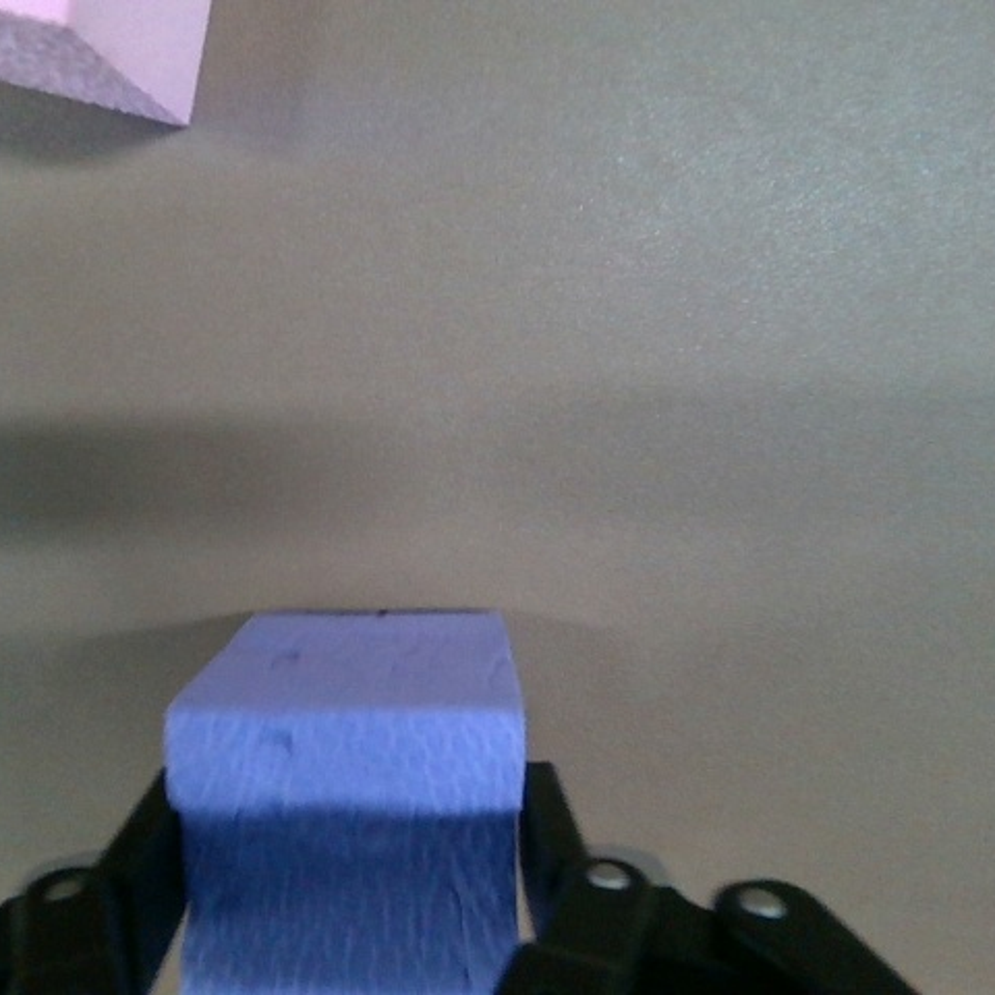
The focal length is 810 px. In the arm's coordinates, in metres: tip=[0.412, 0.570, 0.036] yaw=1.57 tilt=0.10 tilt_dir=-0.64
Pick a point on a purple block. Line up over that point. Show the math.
Purple block: pixel (349, 786)
Where the gripper would land: (360, 792)
Gap right in the image ~ 0.003 m
Gap up in the image ~ 0.022 m
Image right, in the arm's axes = (cos(yaw), sin(yaw)) = (cos(1.57), sin(1.57)) = (0.001, 1.000)
Image up, in the arm's axes = (-sin(yaw), cos(yaw)) = (-1.000, 0.001)
Move = gap right * image right + gap up * image up = 0.003 * (0.001, 1.000) + 0.022 * (-1.000, 0.001) = (-0.022, 0.003) m
New position = tip + move = (0.412, 0.570) + (-0.022, 0.003) = (0.390, 0.573) m
Distance to move = sqrt((-0.022)**2 + 0.003**2) = 0.022 m
Lined up already (within 0.02 m)? 0.022 >= 0.02, so no
